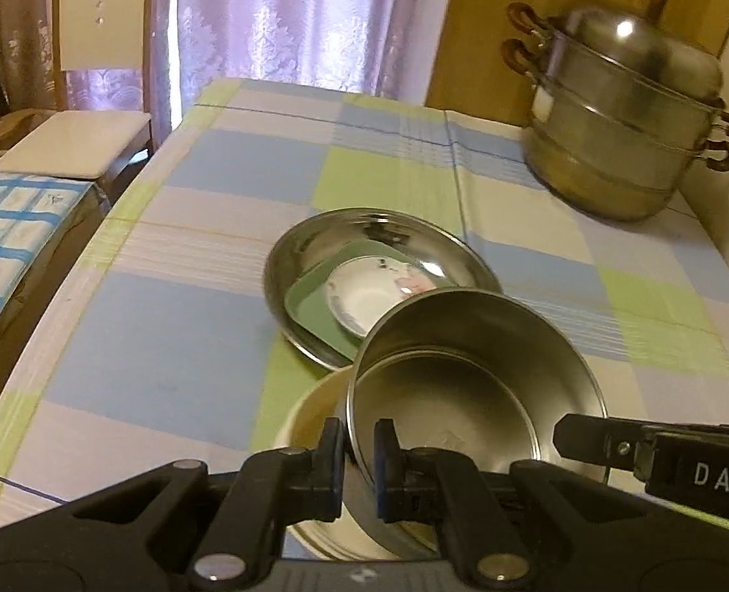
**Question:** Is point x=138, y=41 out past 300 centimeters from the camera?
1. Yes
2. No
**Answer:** 2

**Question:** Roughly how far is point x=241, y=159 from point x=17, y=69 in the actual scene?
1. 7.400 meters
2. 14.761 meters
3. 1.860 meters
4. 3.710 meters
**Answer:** 3

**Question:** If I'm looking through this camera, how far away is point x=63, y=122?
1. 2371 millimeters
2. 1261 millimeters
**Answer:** 2

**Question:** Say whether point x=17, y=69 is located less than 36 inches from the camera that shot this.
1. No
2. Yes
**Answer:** 1

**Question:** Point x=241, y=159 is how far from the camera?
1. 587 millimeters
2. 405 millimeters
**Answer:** 1

